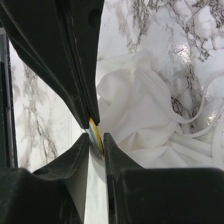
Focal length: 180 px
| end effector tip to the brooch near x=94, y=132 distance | 14 mm |
